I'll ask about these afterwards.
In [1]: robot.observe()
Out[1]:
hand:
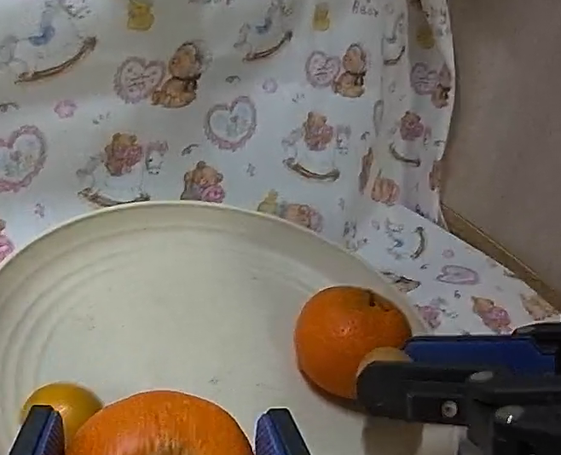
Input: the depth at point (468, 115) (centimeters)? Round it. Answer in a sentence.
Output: Relative to the camera, point (468, 115) sits at a depth of 40 centimeters.
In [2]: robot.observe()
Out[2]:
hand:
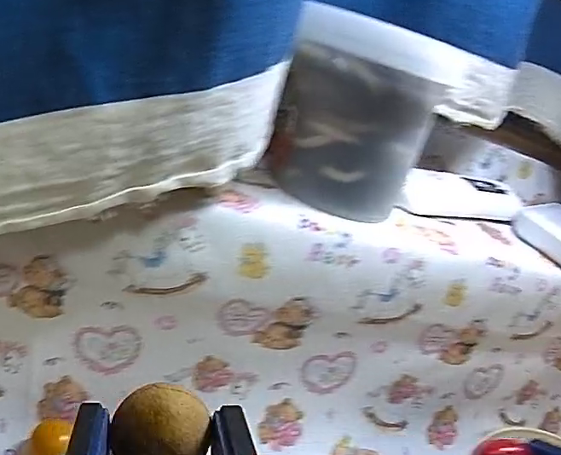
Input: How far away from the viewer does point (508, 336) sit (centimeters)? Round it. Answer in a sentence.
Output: From the viewpoint of this photo, point (508, 336) is 35 centimeters away.
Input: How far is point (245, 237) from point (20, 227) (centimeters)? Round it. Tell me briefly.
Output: As the crow flies, point (245, 237) to point (20, 227) is 11 centimeters.
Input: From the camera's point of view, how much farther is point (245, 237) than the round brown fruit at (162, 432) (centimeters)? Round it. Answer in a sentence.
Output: With the round brown fruit at (162, 432) set to zero depth, point (245, 237) sits at 15 centimeters.
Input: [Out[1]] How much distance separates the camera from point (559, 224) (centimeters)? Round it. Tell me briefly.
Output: The camera is separated from point (559, 224) by 37 centimeters.
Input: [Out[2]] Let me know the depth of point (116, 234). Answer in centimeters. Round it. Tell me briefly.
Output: The camera sees point (116, 234) at a depth of 24 centimeters.
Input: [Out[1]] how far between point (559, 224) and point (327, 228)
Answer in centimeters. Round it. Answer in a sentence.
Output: The real-world distance between point (559, 224) and point (327, 228) is approximately 19 centimeters.
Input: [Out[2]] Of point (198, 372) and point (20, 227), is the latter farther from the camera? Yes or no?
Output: No.
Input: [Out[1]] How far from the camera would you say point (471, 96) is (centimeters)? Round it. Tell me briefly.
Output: The camera sees point (471, 96) at a depth of 39 centimeters.
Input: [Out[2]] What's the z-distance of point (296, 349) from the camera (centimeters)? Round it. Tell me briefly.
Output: The depth of point (296, 349) is 30 centimeters.
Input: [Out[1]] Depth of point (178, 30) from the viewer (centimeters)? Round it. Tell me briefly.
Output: The z-distance from the camera to point (178, 30) is 25 centimeters.
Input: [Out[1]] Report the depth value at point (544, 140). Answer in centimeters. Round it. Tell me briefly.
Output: The camera's distance to point (544, 140) comes out to 36 centimeters.
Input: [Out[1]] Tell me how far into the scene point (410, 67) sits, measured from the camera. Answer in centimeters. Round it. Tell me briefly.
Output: Looking through the camera, point (410, 67) is about 41 centimeters away.
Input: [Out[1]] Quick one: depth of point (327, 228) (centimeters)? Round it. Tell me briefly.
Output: Point (327, 228) has a depth from the camera of 35 centimeters.
